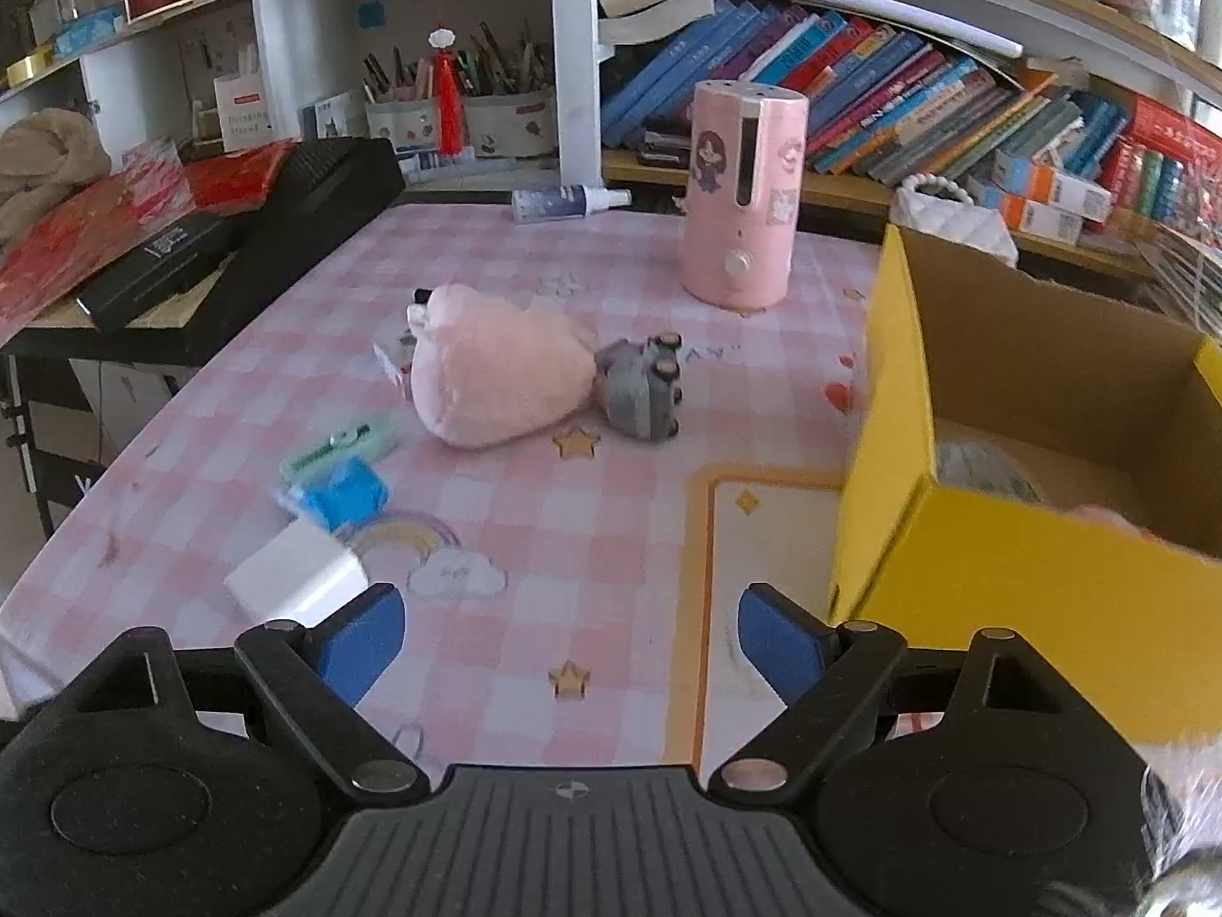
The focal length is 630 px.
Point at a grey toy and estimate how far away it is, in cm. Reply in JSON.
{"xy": [642, 387], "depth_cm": 32.4}
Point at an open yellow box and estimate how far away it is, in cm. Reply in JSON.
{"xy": [1047, 558], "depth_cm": 14.7}
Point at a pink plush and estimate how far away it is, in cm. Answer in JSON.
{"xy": [498, 366], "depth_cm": 30.9}
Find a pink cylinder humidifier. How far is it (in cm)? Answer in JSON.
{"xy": [743, 196], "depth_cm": 39.7}
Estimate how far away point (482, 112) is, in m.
0.732
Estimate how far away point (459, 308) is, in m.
0.309
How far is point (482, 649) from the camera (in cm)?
25.1
